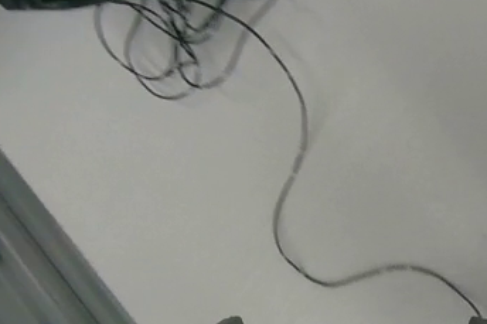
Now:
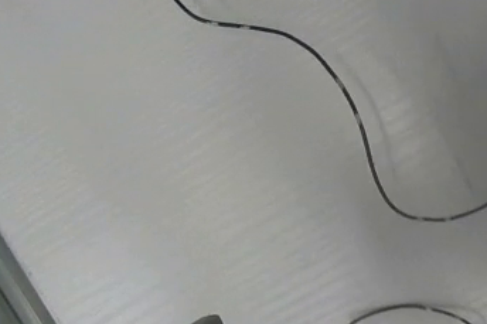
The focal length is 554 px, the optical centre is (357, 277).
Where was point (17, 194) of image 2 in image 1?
[122, 261]
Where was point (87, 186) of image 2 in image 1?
[167, 238]
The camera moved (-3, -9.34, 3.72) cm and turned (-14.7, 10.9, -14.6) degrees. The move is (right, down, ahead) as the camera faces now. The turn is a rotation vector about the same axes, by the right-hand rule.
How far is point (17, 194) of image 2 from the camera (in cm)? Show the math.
Same point in image 1: (122, 261)
Lens distortion: small
Without the rotation = (122, 261) rotated by (14.7, -10.9, 14.6) degrees = (0, 20)
Parallax in y = 20 − 194 = -174 px
Pixels from centre = 20 − 277 = -257 px
Depth = (focal length × move down − pixels from centre × move ahead) / parallax = (554 × (-9.34) − (-257) × 3.72) / (-174) = (-5174.36 − (-956.04)) / (-174) = -4218.32 / (-174) = 24.2 cm
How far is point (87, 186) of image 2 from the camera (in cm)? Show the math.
Same point in image 1: (167, 238)
Lens distortion: small
Without the rotation = (167, 238) rotated by (14.7, -10.9, 14.6) degrees = (61, 9)
Parallax in y = 9 − 186 = -177 px
Pixels from centre = 9 − 277 = -268 px
Depth = (focal length × move down − pixels from centre × move ahead) / parallax = (554 × (-9.34) − (-268) × 3.72) / (-177) = (-5174.36 − (-996.96)) / (-177) = -4177.4 / (-177) = 23.6 cm
